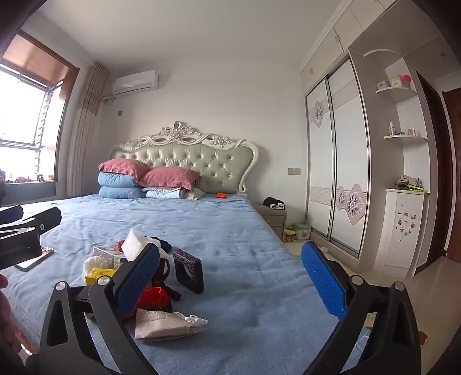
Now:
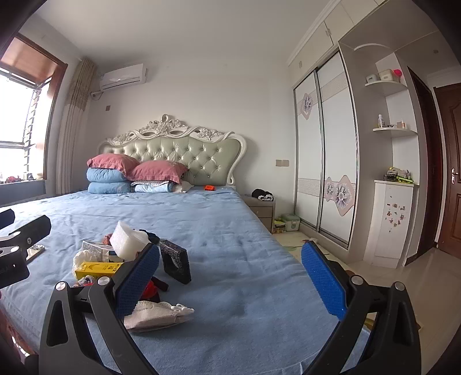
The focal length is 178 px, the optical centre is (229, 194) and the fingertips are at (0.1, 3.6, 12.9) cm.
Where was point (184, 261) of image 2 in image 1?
[198, 271]
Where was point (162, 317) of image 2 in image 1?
[176, 328]
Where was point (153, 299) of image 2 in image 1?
[166, 309]
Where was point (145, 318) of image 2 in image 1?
[157, 328]
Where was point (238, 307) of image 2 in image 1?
[251, 318]
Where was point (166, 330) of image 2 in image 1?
[179, 340]
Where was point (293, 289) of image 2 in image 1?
[307, 300]
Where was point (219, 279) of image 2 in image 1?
[233, 290]
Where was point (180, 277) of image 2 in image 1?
[193, 287]
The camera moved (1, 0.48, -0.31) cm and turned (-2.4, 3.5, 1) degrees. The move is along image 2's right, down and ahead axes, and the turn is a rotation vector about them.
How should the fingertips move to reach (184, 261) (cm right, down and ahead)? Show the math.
Match in image 1: (198, 271)
Lens distortion: small
Corrected for the turn = (198, 271) rotated by (2.4, -3.5, -1) degrees = (189, 264)
Disparity in x = 189 - 184 = 5 px, too small to triangulate
Depth by eye ≈ 27.2 cm
Right of the camera ≈ -7.5 cm
Down from the camera ≈ 11.2 cm
From the fingertips = (right, down, depth) - fingertips = (-7.5, 11.2, 27.2) - (0.1, 3.6, 12.9) = (-7.6, 7.6, 14.3) cm
Is that point where the fingertips would close? no
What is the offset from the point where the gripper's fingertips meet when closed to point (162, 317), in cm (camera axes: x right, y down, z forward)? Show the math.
Match in image 1: (176, 328)
Lens distortion: too large to triangulate
Depth by eye ≈ 15.4 cm
Right of the camera ≈ -7.6 cm
Down from the camera ≈ 14.0 cm
From the fingertips = (right, down, depth) - fingertips = (-7.6, 14.0, 15.4) - (0.1, 3.6, 12.9) = (-7.7, 10.4, 2.5) cm
Is that point where the fingertips would close? no
